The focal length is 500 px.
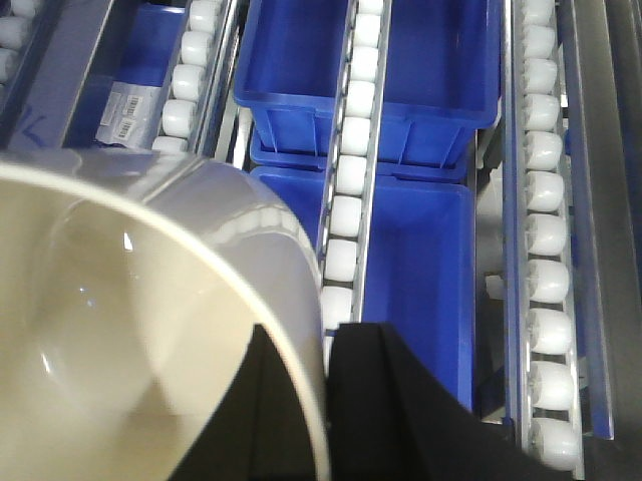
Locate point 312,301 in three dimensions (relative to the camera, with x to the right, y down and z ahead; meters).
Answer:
(-0.002, 0.018, 0.112)

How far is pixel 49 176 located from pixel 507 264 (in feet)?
1.235

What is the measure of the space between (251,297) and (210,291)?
8.2cm

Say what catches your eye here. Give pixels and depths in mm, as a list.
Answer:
- white bin [131, 302]: 167 mm
- roller shelf level [346, 170]: 391 mm

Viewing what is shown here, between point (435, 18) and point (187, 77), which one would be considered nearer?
point (187, 77)

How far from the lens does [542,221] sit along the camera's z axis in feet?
1.227

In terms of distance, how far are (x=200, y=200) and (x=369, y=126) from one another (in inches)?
12.74

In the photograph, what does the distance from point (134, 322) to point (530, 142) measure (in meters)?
0.347

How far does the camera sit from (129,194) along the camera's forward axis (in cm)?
8.2

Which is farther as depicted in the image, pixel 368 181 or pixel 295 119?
pixel 295 119

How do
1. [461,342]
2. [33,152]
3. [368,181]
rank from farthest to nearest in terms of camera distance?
[461,342]
[368,181]
[33,152]

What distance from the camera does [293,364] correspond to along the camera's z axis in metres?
0.083

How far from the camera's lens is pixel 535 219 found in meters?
0.376

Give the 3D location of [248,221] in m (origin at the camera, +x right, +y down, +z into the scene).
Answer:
(-0.015, 0.000, 0.102)

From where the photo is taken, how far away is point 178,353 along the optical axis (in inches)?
6.55

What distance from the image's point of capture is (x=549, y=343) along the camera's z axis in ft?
1.119

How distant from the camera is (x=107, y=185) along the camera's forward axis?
8.2cm

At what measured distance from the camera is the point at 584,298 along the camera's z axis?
376 mm
